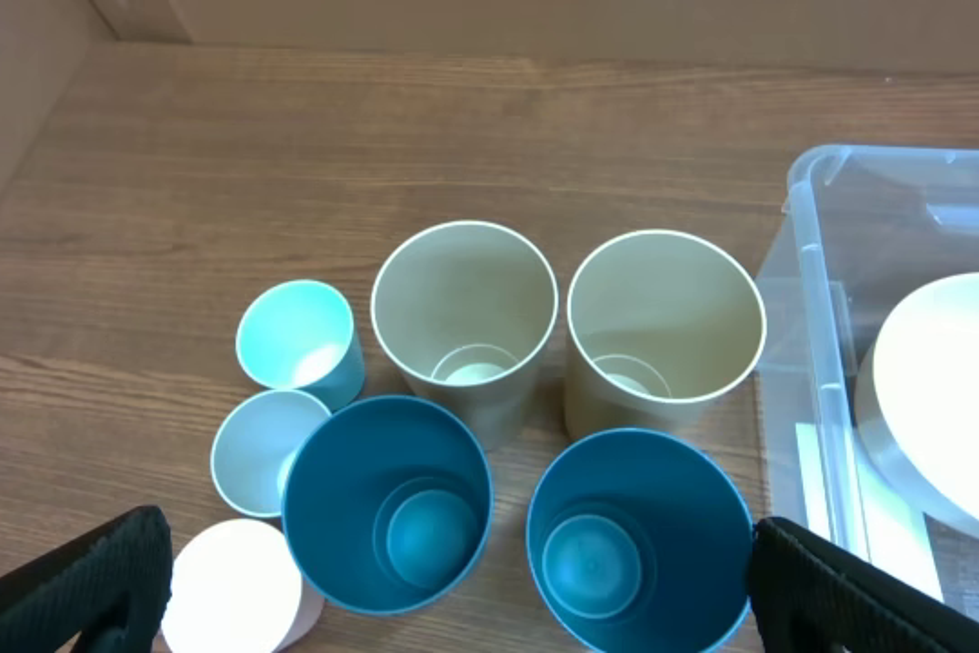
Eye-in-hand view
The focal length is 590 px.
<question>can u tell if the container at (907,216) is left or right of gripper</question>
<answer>Right</answer>
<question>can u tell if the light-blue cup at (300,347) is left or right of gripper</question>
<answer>Left</answer>
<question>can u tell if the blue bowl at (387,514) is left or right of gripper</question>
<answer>Left</answer>
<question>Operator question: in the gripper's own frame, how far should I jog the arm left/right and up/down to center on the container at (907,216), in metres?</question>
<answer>0.284 m right; 0.028 m down</answer>
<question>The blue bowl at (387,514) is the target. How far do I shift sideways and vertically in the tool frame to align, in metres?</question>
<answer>0.049 m left; 0.197 m down</answer>
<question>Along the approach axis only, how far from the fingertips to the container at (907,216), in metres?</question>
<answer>0.298 m</answer>
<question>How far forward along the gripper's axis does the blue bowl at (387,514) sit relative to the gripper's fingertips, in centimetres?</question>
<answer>21.2 cm</answer>
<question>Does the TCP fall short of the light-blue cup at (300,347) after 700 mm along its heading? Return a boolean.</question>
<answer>False</answer>
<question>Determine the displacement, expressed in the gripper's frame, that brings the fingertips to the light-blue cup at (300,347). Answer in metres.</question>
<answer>0.119 m left; 0.127 m down; 0.305 m forward</answer>
